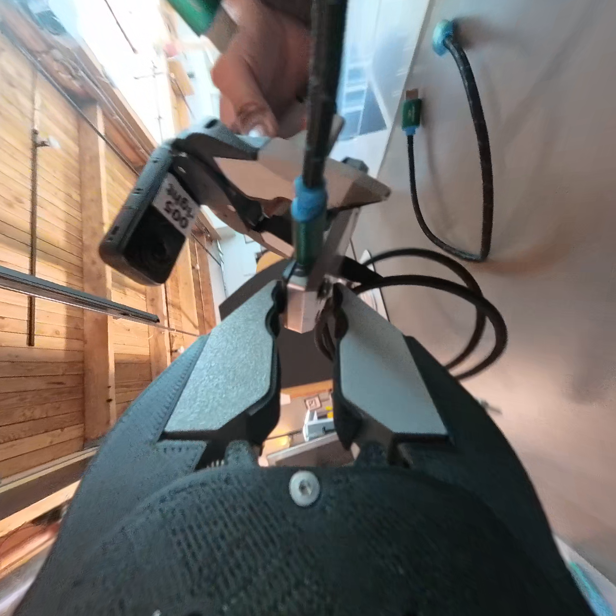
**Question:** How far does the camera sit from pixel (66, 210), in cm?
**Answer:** 313.2

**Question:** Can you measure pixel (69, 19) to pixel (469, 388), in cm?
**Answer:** 454.1

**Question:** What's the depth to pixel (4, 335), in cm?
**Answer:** 220.8

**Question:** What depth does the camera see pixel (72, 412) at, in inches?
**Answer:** 105.1

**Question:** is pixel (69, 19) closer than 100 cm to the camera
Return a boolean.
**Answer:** False

